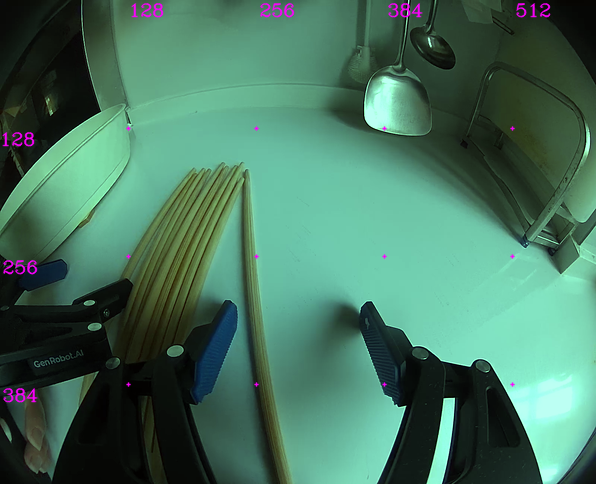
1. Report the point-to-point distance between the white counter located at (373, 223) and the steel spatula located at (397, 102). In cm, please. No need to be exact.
18
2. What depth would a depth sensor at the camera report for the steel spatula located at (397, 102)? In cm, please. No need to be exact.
22
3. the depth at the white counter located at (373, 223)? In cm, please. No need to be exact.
16
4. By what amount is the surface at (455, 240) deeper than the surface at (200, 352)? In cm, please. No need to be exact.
8
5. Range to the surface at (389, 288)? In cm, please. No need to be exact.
13
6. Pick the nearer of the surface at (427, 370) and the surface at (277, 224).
surface at (427, 370)
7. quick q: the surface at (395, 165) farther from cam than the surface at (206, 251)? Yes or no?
yes
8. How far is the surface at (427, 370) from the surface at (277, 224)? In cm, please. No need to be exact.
13
